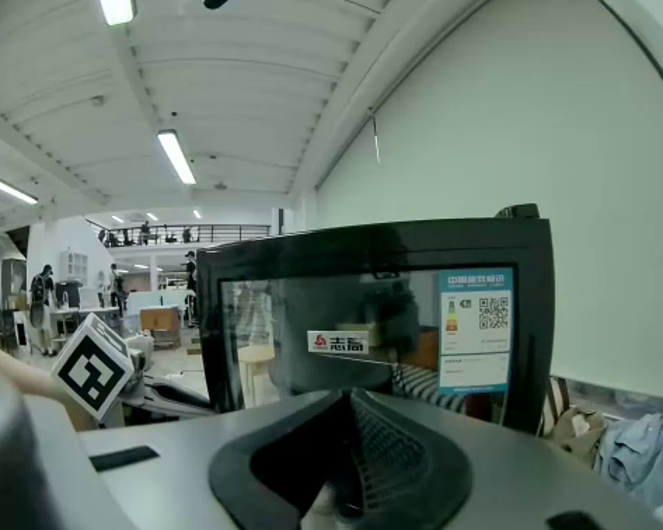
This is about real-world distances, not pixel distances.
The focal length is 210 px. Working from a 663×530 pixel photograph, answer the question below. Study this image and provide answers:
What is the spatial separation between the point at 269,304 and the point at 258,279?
0.031 meters

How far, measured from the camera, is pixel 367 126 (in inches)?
71.80

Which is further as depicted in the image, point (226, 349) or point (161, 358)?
point (161, 358)

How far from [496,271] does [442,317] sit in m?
0.065

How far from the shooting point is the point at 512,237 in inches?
5.84

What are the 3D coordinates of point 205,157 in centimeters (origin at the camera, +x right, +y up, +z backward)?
(-180.2, 154.2, -271.2)

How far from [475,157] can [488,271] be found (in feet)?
3.392

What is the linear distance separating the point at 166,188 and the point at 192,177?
1315 mm

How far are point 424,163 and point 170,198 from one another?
4219 mm

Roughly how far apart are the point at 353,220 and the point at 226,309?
1953mm

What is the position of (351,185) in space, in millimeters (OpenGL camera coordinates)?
(195, 832, -2173)

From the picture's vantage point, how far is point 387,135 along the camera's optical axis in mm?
1537

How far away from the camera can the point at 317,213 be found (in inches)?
128.18

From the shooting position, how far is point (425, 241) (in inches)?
7.04

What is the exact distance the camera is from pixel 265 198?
3990mm

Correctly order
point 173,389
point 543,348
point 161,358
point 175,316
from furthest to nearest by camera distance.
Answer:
point 175,316
point 161,358
point 173,389
point 543,348

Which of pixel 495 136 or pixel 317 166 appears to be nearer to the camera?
pixel 495 136

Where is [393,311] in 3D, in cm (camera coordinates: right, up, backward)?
(5.8, -4.4, -19.0)

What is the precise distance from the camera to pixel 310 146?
2.669 meters

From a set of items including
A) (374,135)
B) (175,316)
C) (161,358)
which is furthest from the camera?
(175,316)

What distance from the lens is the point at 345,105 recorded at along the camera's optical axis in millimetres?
1758

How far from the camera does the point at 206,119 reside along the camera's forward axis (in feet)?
6.639

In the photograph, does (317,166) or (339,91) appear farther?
(317,166)
